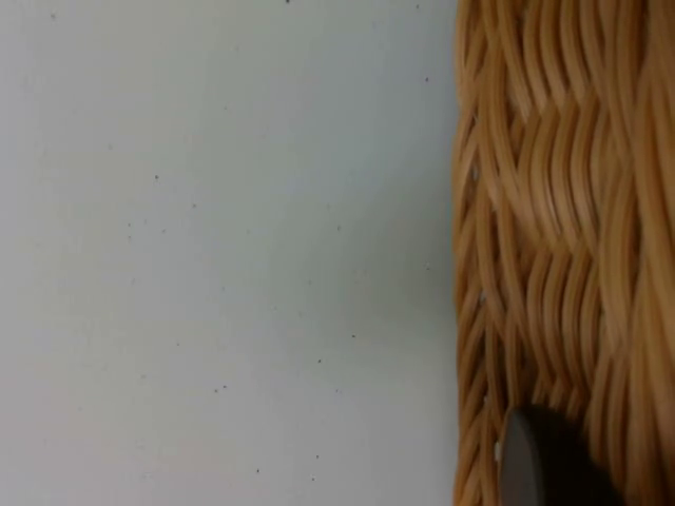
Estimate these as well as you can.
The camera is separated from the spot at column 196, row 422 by 19cm.
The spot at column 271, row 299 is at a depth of 19cm.
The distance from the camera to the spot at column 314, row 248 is 19cm.
